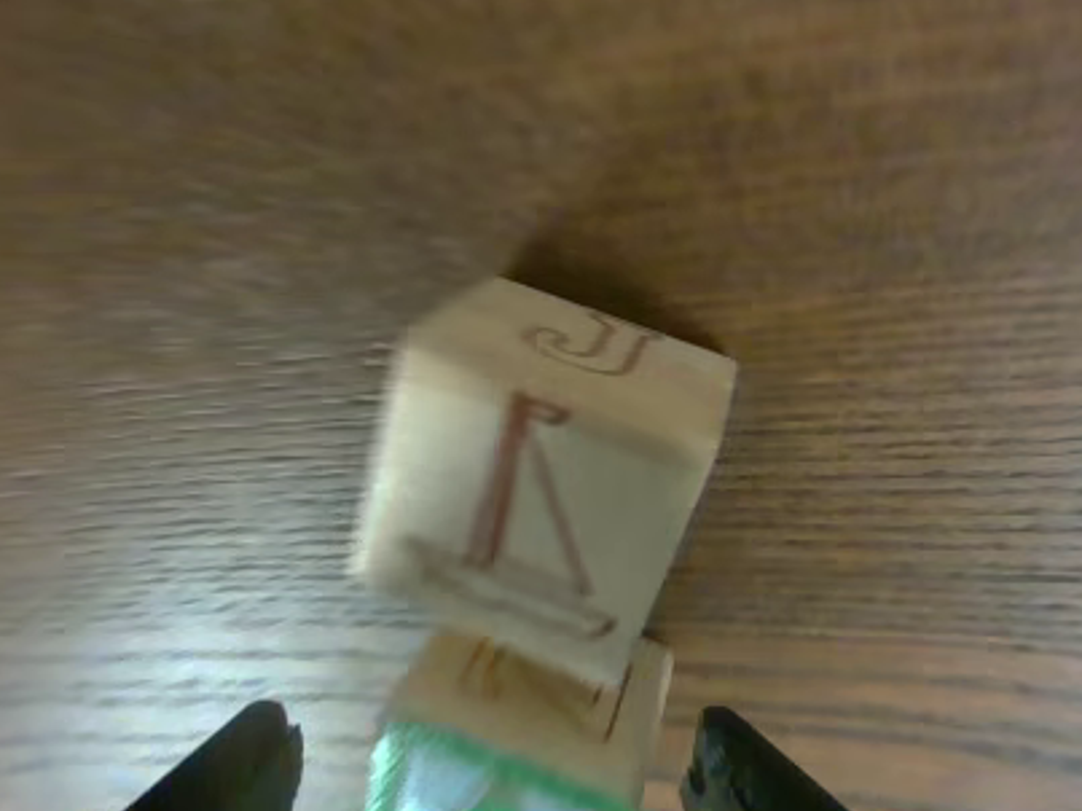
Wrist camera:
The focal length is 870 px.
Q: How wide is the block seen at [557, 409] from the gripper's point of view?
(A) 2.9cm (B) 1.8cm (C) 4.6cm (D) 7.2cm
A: A
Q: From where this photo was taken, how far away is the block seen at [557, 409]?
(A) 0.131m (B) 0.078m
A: B
